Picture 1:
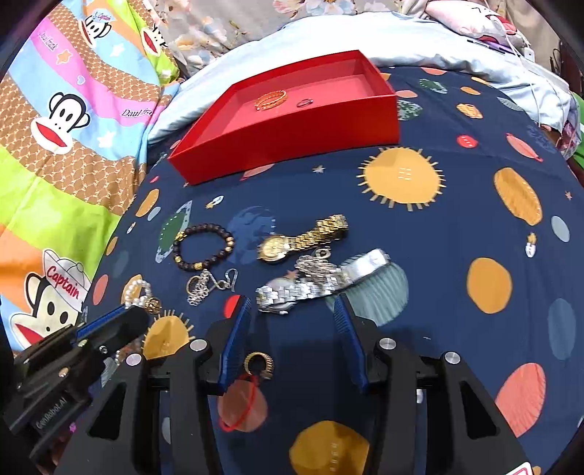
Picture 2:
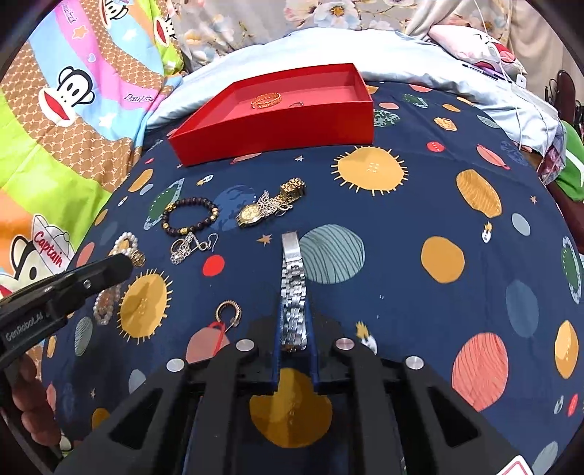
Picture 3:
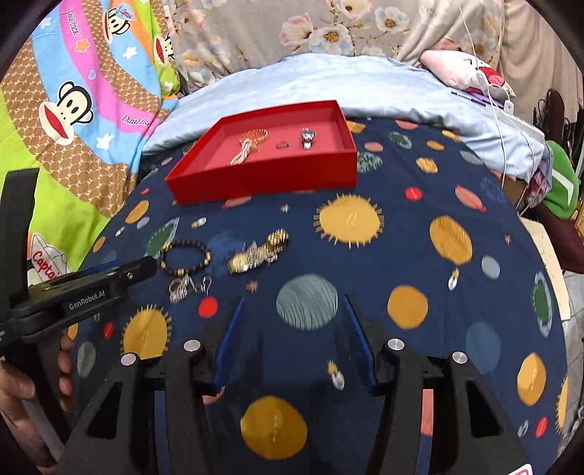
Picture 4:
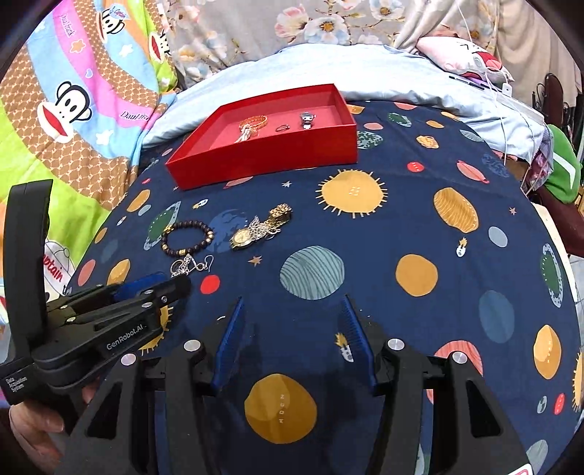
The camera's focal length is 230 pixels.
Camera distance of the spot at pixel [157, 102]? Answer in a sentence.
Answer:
From the viewpoint of this photo, the spot at pixel [157, 102] is 576 millimeters away.
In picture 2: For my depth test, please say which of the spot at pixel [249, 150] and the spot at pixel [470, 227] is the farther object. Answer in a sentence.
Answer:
Seen from the camera, of the spot at pixel [249, 150] and the spot at pixel [470, 227] the further one is the spot at pixel [249, 150].
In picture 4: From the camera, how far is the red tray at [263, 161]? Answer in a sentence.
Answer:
From the look of it, the red tray at [263, 161] is 246 millimeters from the camera.
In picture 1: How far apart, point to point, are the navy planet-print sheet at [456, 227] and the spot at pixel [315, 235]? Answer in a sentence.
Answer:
The real-world distance between the navy planet-print sheet at [456, 227] and the spot at pixel [315, 235] is approximately 99 millimeters.
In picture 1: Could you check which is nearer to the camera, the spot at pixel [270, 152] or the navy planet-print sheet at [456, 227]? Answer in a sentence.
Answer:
Of the spot at pixel [270, 152] and the navy planet-print sheet at [456, 227], the lower depth value goes to the navy planet-print sheet at [456, 227].
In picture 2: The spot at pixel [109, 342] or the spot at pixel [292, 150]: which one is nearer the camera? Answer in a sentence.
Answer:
Comparing the spot at pixel [109, 342] and the spot at pixel [292, 150], the smaller distance from the camera belongs to the spot at pixel [109, 342].
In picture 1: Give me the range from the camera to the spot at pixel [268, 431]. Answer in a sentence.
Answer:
The image puts the spot at pixel [268, 431] at a depth of 98 millimeters.
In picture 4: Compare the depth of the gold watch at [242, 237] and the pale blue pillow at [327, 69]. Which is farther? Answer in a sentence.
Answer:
Between the pale blue pillow at [327, 69] and the gold watch at [242, 237], the one that lies farther from the camera is the pale blue pillow.
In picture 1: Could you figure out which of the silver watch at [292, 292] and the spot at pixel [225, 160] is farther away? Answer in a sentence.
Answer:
Comparing the silver watch at [292, 292] with the spot at pixel [225, 160], the object at greater depth is the spot at pixel [225, 160].
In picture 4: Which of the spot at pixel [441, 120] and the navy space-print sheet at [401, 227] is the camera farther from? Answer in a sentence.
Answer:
In terms of distance to the camera, between the spot at pixel [441, 120] and the navy space-print sheet at [401, 227] the larger belongs to the spot at pixel [441, 120].
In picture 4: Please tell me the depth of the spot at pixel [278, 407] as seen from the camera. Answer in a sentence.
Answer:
From the lens, the spot at pixel [278, 407] is about 115 millimeters away.
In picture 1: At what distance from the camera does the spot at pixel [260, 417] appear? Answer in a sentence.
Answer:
Along the camera's viewing axis, the spot at pixel [260, 417] is 104 millimeters out.
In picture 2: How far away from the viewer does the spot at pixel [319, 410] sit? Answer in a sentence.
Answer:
The depth of the spot at pixel [319, 410] is 97 millimeters.
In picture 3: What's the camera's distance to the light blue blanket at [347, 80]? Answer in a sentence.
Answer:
Looking through the camera, the light blue blanket at [347, 80] is about 568 millimeters away.
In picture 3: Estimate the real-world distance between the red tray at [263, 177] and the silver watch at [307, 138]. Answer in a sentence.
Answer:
Between the red tray at [263, 177] and the silver watch at [307, 138], the distance is 141 millimeters.
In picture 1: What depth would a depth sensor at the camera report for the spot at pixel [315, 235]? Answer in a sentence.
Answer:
The depth of the spot at pixel [315, 235] is 153 millimeters.
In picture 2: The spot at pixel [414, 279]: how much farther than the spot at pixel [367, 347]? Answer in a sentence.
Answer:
How much farther the spot at pixel [414, 279] is than the spot at pixel [367, 347] from the camera: 51 millimeters.
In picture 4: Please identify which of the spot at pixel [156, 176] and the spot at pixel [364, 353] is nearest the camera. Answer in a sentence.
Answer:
Between the spot at pixel [364, 353] and the spot at pixel [156, 176], the nearer to the camera turns out to be the spot at pixel [364, 353].
